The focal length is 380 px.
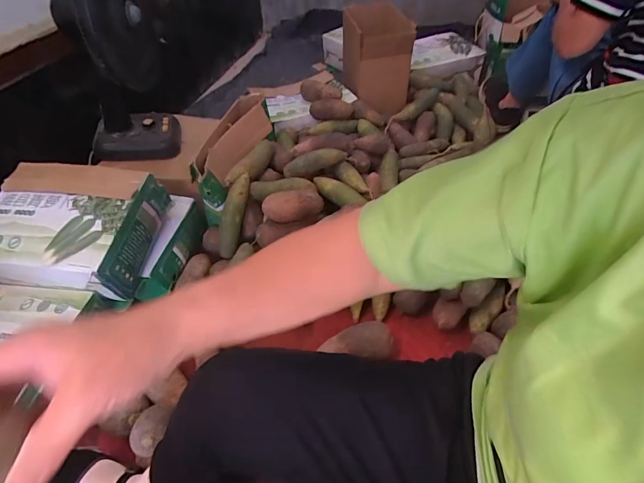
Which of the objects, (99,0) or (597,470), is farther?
(99,0)

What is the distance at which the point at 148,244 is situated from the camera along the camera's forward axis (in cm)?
85.7

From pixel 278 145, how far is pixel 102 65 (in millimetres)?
468

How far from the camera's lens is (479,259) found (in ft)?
0.894

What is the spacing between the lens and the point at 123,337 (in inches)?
8.65

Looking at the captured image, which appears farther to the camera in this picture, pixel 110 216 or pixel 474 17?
pixel 474 17

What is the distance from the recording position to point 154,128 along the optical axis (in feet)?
3.713

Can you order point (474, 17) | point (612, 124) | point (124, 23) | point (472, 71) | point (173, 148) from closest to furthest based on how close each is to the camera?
point (612, 124) < point (124, 23) < point (173, 148) < point (472, 71) < point (474, 17)

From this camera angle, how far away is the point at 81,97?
3.980 feet

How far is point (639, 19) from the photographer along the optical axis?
788 mm

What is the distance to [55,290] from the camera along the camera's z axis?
771 millimetres

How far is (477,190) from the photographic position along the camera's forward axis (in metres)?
0.257

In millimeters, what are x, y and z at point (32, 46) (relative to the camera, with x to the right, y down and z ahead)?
(-730, -490, 910)

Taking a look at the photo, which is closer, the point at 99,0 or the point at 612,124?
the point at 612,124

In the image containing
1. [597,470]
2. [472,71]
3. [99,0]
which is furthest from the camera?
[472,71]

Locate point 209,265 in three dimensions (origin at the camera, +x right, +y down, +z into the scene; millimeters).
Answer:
(-294, 63, 963)

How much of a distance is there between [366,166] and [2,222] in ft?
3.167

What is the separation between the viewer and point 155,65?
1.134 m

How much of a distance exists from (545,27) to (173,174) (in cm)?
127.6

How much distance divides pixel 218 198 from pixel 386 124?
29.07 inches

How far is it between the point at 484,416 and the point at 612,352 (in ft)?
0.627

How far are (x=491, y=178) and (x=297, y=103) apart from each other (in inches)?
50.61

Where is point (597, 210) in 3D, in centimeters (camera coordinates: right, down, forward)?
(14.6, -1.7, 20.7)
